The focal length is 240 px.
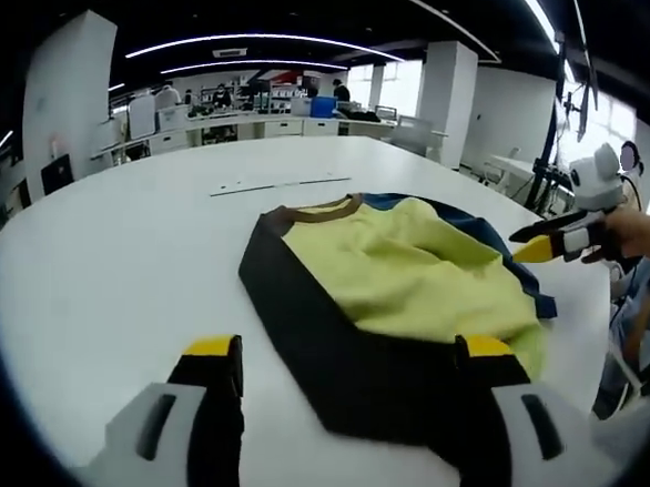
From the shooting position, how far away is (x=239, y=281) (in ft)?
0.725

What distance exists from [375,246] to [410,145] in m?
2.677

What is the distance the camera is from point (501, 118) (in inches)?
118.35

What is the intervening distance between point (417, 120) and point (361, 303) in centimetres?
293.7

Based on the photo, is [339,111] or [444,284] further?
[339,111]

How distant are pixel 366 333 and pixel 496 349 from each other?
0.329ft

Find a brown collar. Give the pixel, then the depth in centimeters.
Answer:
[318,210], 33.9 centimeters

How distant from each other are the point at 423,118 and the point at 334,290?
463.5 cm

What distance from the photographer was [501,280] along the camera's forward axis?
179 millimetres

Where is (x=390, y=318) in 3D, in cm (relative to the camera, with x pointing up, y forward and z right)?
(-5.9, 17.1, 5.0)

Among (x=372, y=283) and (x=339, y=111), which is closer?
(x=372, y=283)

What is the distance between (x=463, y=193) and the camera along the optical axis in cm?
47.2

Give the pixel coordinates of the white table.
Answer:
(102,256)

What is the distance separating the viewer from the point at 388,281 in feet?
0.693

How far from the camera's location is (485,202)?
442 millimetres

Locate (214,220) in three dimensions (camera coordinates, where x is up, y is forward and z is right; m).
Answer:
(0.033, 0.317, -0.163)

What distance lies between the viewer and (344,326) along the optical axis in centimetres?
16.9

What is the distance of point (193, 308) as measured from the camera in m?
0.185

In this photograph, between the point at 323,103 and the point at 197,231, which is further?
the point at 323,103
